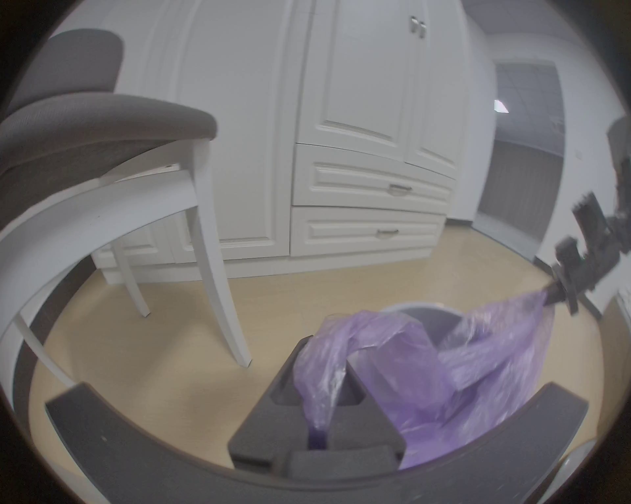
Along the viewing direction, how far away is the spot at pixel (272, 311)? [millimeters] That's 476 millimeters.
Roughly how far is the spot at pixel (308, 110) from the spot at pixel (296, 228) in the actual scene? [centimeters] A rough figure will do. Estimated: 36 centimeters.
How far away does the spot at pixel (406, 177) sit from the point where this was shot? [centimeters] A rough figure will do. About 56 centimeters.
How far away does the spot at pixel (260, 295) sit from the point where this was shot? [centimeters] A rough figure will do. 53 centimeters, roughly.
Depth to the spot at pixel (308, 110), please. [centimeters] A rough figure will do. 38 centimeters or so.
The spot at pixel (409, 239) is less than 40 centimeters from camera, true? Nope
